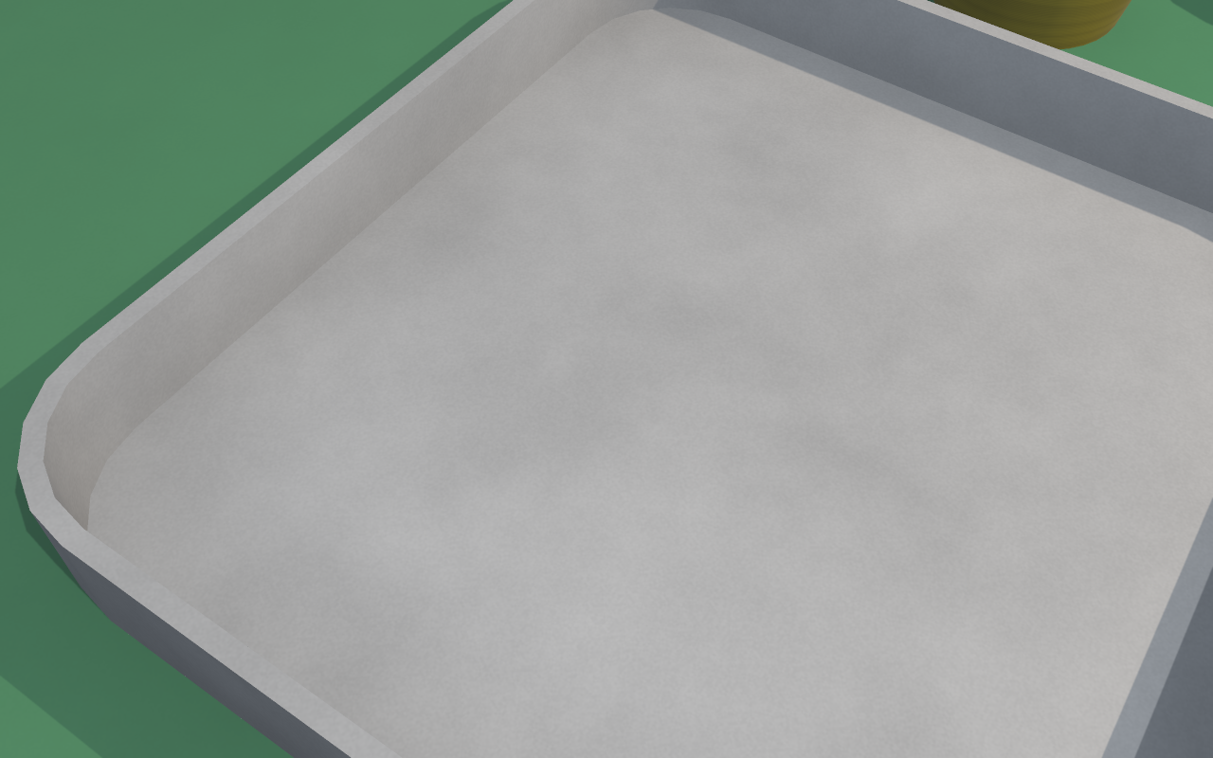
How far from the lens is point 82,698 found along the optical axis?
0.234m

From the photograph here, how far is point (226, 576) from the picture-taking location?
0.248m

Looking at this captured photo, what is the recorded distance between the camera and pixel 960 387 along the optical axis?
282mm

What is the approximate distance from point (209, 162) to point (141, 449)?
0.099 metres

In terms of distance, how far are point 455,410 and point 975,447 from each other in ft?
0.388

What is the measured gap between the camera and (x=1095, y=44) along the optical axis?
14.63 inches

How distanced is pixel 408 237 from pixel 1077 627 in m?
0.183

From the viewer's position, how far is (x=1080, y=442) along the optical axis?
273mm

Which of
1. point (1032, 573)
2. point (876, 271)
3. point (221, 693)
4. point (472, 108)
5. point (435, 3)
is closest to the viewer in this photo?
point (221, 693)

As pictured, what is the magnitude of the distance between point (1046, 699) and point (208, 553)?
0.172 m

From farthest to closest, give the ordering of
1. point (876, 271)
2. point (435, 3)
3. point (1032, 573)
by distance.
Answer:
point (435, 3) → point (876, 271) → point (1032, 573)

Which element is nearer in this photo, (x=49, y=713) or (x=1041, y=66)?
(x=49, y=713)

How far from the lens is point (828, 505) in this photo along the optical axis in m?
0.261

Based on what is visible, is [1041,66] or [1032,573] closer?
[1032,573]

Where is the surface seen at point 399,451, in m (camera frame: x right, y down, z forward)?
(-0.046, 0.016, 0.268)

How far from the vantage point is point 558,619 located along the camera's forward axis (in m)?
0.243

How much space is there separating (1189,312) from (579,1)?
0.612 feet

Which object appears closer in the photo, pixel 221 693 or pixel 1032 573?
pixel 221 693

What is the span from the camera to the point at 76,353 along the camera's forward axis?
24.9cm

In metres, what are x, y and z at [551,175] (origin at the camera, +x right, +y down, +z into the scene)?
(-0.015, -0.055, 0.325)

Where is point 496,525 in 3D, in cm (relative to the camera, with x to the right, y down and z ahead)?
(-2.4, 3.1, 25.6)

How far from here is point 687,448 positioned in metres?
0.270

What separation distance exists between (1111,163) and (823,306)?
0.098 meters
